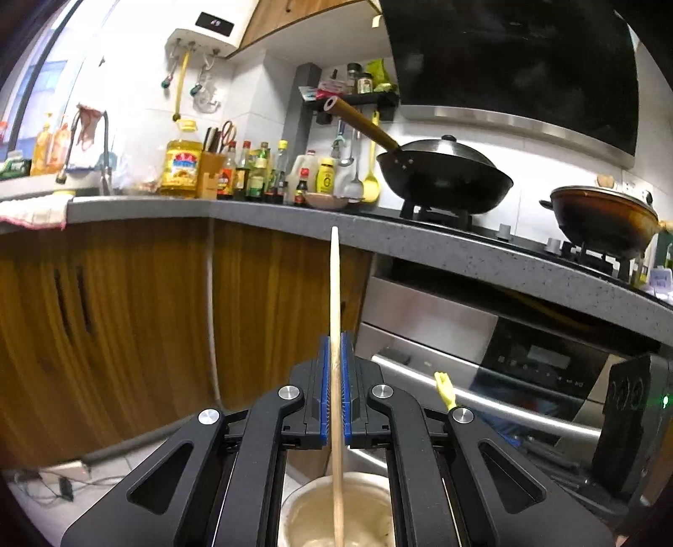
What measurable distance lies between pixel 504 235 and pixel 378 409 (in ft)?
1.347

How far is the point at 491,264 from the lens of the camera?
260mm

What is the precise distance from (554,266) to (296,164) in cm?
99.3

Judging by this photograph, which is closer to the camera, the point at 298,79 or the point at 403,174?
the point at 403,174

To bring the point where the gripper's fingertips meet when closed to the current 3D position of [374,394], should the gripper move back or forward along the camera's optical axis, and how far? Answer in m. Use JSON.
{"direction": "back", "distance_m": 0.054}

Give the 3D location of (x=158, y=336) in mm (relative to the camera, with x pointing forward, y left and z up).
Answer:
(563, 477, -156)

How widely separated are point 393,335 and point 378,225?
0.163 meters

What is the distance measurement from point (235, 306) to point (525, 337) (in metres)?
0.604

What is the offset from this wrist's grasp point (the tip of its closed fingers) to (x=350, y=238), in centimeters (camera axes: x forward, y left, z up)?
(23.4, -1.9, 9.1)

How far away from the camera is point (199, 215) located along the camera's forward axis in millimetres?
567

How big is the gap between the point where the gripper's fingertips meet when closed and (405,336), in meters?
0.260

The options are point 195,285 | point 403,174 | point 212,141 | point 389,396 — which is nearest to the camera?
point 389,396

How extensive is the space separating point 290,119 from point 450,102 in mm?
720

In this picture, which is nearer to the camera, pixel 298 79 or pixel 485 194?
pixel 485 194

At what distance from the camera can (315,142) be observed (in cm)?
107.7

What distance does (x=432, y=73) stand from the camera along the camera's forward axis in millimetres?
607

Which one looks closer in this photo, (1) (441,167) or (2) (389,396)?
(2) (389,396)

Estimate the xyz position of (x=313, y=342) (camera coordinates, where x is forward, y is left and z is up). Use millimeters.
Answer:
(469, 43, -118)

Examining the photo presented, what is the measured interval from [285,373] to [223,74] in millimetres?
1334

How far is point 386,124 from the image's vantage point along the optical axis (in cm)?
88.1

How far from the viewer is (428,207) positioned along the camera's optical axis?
1.853ft

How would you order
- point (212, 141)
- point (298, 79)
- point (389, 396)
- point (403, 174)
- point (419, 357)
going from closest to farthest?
point (389, 396), point (419, 357), point (403, 174), point (212, 141), point (298, 79)

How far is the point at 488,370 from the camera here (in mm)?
298

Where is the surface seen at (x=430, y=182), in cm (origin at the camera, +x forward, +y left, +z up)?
(49.6, -19.8, 20.1)

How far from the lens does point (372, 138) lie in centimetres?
41.8

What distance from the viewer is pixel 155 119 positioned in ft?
2.440

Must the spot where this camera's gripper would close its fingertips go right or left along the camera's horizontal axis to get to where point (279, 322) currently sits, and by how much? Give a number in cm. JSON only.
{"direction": "left", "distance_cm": 11.8}
